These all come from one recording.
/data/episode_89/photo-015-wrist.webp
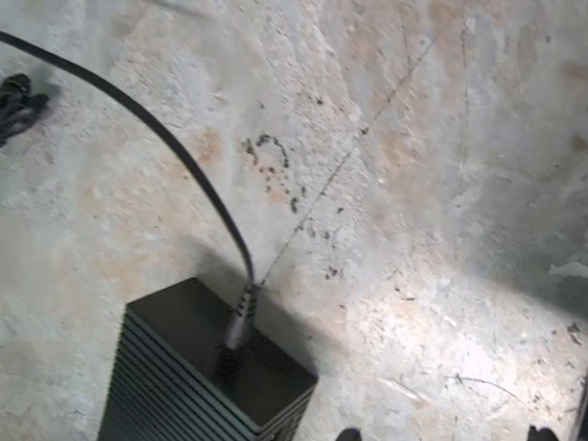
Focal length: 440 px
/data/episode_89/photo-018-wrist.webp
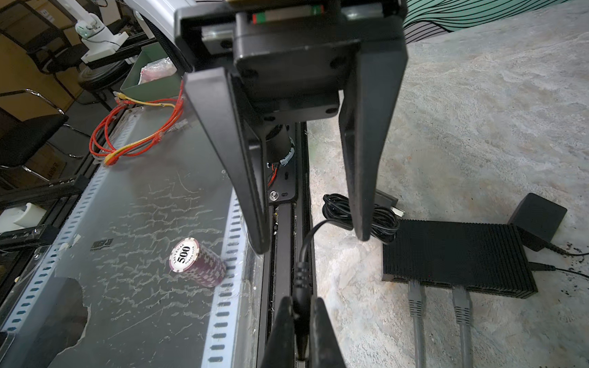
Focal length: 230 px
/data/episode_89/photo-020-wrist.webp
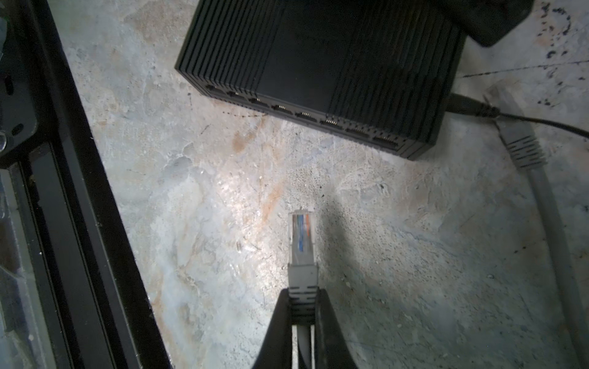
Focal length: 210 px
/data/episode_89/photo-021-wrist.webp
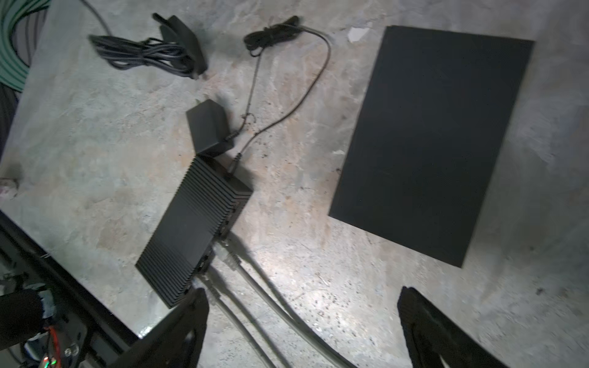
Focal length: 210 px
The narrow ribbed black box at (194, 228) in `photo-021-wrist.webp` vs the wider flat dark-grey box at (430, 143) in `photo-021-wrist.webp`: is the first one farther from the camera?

yes

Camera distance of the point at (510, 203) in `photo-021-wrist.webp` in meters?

0.163 m

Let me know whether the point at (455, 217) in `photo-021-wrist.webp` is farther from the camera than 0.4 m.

no

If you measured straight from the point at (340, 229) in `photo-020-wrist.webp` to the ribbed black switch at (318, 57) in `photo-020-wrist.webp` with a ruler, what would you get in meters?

0.087 m

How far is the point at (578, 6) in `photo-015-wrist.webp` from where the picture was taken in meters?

0.095 m

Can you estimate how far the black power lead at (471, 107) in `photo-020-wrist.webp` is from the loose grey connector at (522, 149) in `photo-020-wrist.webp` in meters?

0.035 m

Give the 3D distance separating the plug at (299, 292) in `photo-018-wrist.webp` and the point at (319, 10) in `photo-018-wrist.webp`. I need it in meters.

0.107 m

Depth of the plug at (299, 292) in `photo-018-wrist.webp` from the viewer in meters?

0.094 m

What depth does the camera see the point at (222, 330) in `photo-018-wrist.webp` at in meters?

0.295 m

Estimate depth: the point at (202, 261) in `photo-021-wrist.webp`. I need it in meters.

0.215 m

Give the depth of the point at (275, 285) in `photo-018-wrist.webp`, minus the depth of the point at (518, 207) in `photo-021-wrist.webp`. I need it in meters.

0.148 m

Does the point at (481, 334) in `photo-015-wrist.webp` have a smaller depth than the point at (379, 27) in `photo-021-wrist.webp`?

yes

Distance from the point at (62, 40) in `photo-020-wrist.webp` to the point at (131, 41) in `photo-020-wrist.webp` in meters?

0.065 m

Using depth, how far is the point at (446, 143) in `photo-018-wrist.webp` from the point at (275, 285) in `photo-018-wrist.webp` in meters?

0.325 m

